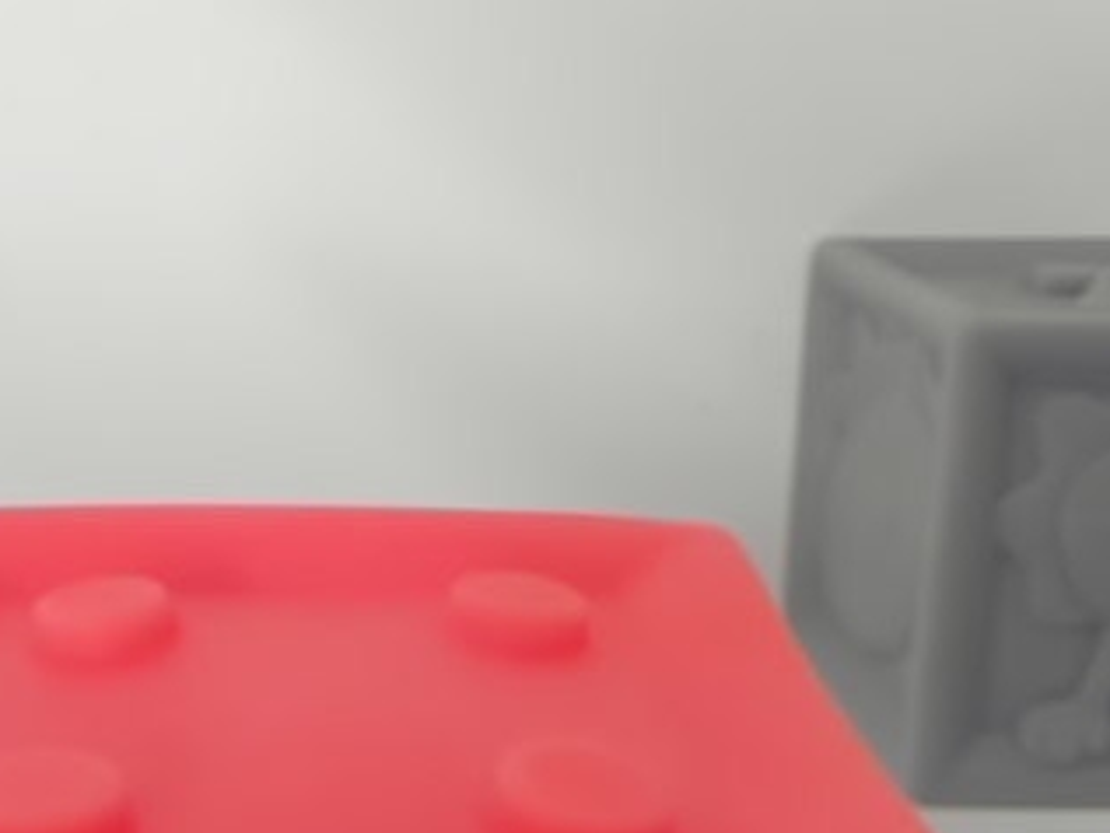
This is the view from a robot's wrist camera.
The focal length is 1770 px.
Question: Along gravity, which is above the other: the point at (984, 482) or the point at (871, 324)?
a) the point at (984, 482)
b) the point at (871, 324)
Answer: a)

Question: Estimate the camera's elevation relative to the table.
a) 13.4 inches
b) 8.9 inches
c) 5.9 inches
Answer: b)

